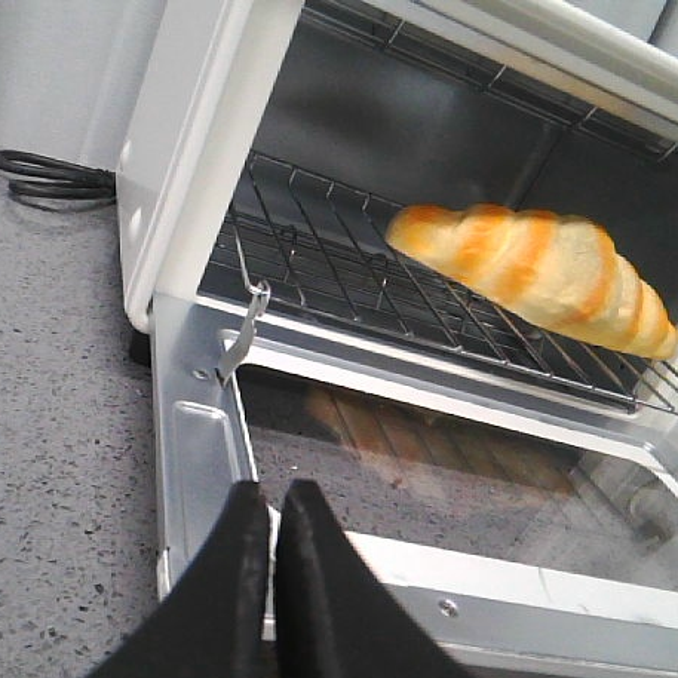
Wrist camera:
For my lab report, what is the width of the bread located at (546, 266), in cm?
Probably around 5.1 centimeters.
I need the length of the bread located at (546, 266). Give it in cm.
Roughly 13.7 centimeters.
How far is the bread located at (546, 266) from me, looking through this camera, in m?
The depth is 0.335 meters.
